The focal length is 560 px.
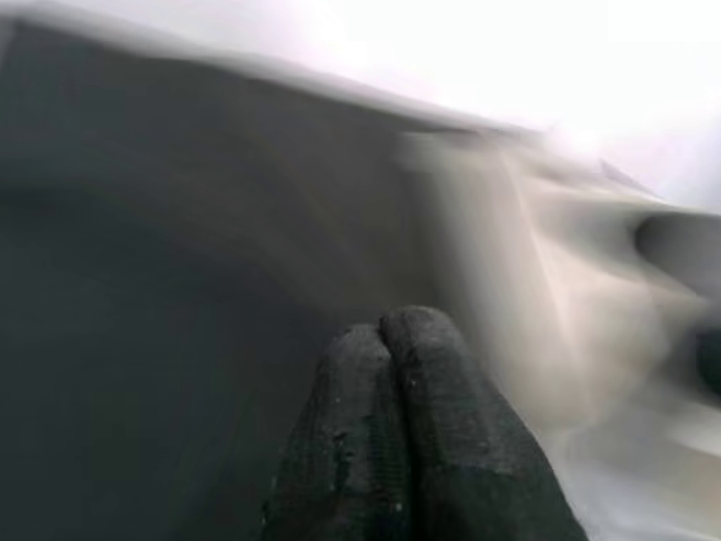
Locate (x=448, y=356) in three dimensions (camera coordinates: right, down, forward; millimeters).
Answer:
(12, 12, 76)

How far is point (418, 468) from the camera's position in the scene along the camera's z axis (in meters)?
0.060

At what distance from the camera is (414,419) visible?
0.215 ft

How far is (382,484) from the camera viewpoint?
5.9 centimetres

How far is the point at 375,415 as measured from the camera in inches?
2.59

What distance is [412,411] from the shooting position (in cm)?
6.7

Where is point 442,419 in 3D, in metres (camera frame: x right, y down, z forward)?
(0.009, 0.017, 0.063)

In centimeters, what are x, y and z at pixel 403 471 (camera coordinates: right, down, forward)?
(0.5, 2.2, 6.1)

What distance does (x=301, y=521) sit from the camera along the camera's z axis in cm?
5.9

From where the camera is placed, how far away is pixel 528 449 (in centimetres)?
6.6

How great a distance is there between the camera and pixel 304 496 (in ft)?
0.202

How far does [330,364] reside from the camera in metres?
0.087
